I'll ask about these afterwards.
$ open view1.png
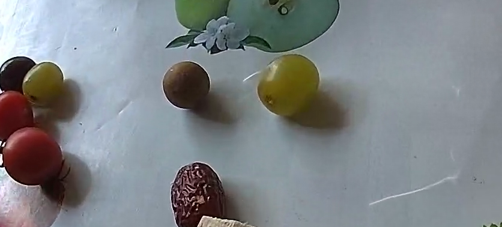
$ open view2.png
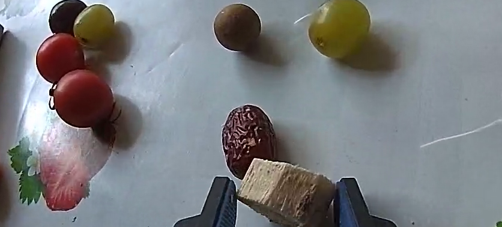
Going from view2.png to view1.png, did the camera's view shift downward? no
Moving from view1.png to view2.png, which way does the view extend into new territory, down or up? down
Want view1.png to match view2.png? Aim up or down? down
